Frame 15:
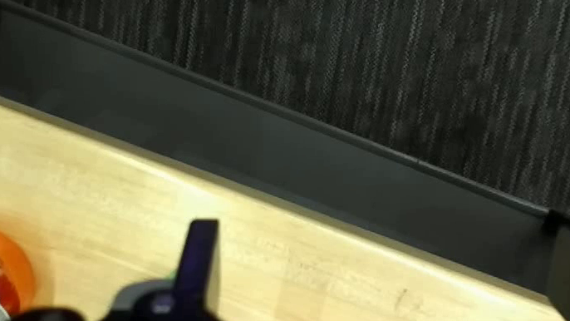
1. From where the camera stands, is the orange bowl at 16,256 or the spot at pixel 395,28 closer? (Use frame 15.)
the orange bowl at 16,256
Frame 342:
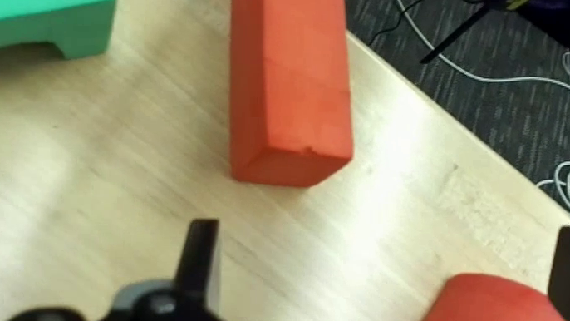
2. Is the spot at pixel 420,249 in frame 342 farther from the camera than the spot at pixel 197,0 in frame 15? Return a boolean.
false
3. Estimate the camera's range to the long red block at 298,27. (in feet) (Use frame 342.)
about 0.8 feet
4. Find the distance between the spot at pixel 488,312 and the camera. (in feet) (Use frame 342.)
about 0.8 feet
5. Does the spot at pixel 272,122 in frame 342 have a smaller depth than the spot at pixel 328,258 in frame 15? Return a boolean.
true
